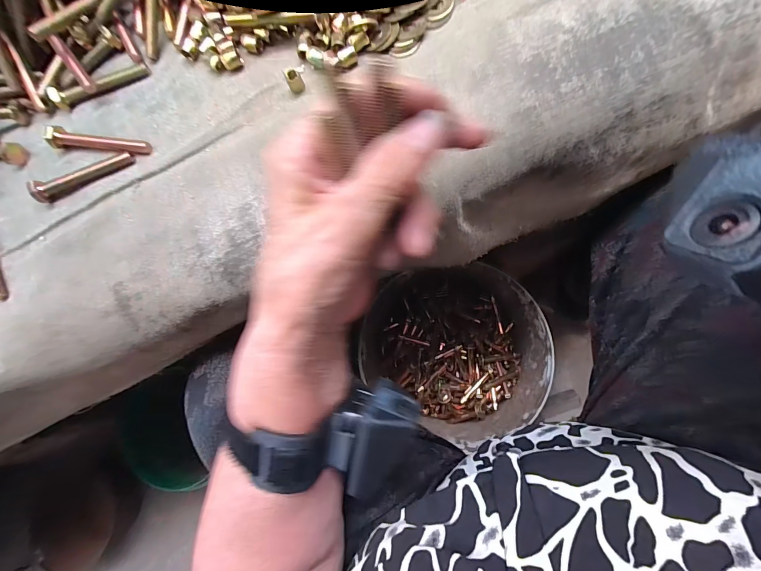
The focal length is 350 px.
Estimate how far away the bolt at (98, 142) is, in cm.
22.8
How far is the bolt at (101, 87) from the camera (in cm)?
23.4
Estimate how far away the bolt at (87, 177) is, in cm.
22.5
